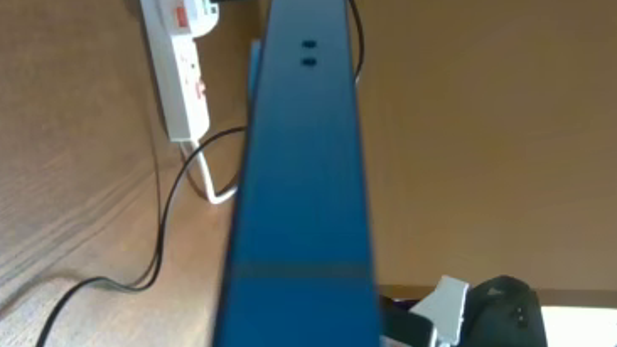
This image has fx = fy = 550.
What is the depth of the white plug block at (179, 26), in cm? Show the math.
Physical size ≈ 6.6 cm
Opposite edges: (147, 33), (217, 19)
Size in pixels = sqrt((217 - 147)^2 + (33 - 19)^2) = 71 px
Depth = focal length * physical size / size in pixels = 550 * 6.6 / 71 = 51.1 cm
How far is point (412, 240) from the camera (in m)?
0.958
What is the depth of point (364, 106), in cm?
89.4
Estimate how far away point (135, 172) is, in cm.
48.6
